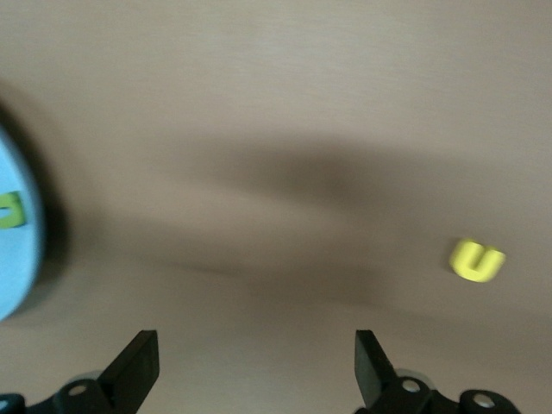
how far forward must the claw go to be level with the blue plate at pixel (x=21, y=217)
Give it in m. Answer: 0.066
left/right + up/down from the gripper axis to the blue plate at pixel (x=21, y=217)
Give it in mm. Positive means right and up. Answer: (-165, 52)
